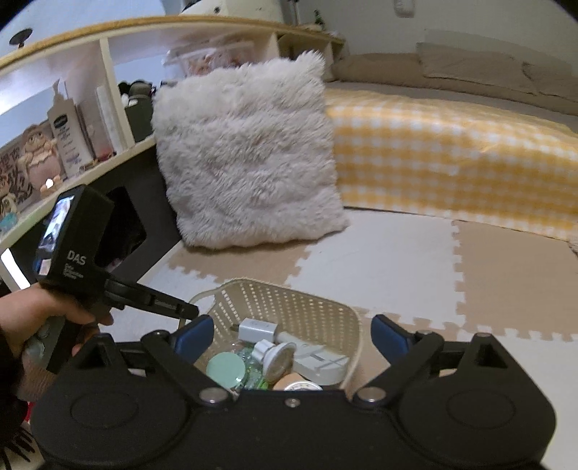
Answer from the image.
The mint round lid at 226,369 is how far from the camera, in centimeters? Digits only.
28.9
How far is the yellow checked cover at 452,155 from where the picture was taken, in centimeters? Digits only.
41.8
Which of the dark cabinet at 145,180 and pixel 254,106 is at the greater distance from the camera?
dark cabinet at 145,180
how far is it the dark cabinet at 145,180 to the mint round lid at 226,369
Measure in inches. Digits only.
17.0
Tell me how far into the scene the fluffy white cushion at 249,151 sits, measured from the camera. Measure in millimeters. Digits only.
437
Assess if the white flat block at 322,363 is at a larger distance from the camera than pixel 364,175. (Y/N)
N.
